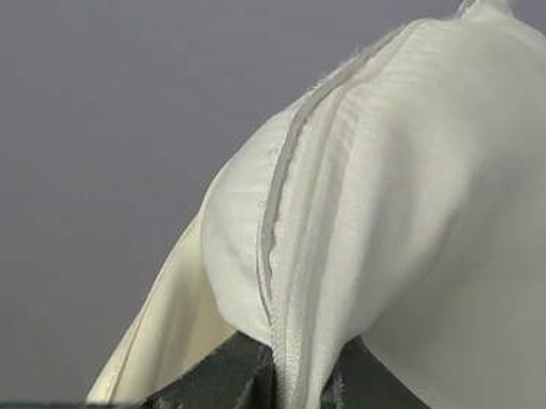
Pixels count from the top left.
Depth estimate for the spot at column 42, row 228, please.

60.6cm

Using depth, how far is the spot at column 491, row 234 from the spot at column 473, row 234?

1.3cm

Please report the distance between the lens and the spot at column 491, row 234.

15.4cm

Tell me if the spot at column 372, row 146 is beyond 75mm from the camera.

yes

